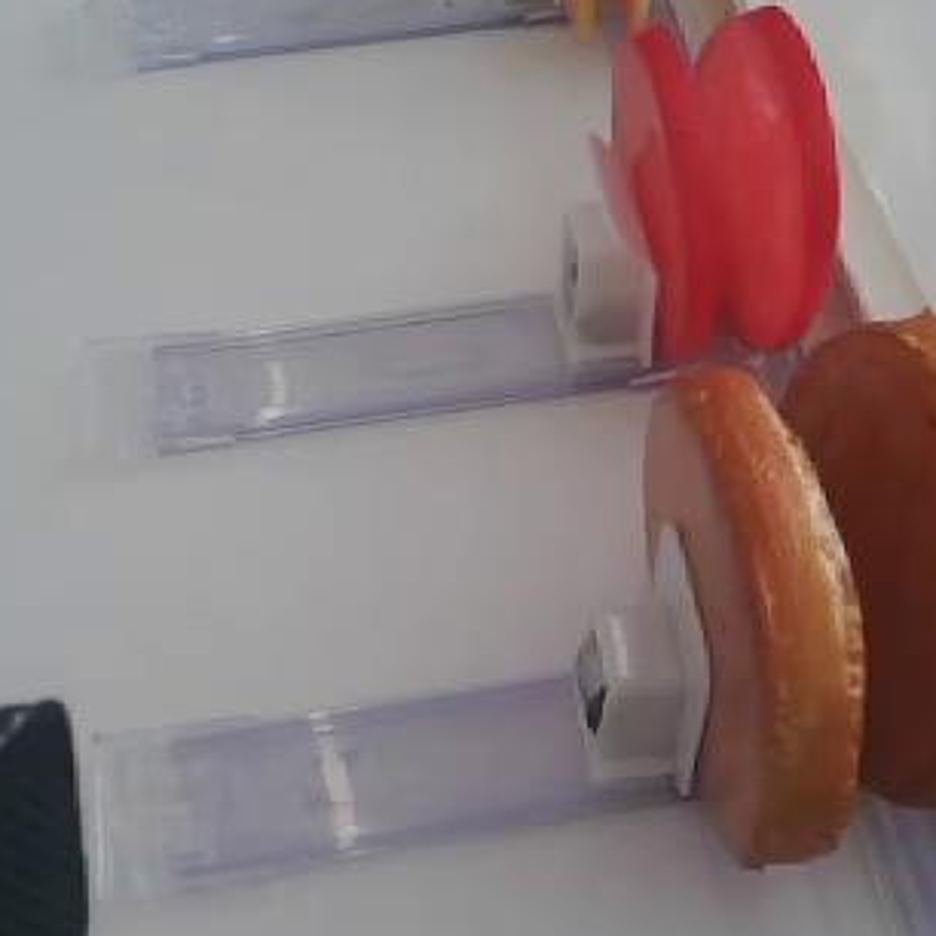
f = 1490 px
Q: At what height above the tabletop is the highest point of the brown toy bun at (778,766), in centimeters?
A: 10.1 centimetres
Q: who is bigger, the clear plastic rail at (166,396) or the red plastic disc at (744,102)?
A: the clear plastic rail
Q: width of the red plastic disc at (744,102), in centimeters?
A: 2.1 centimetres
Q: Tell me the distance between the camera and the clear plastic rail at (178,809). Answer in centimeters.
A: 32.8 centimetres
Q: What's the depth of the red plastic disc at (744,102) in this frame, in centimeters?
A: 34.9 centimetres
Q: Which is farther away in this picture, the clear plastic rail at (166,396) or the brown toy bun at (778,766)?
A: the clear plastic rail
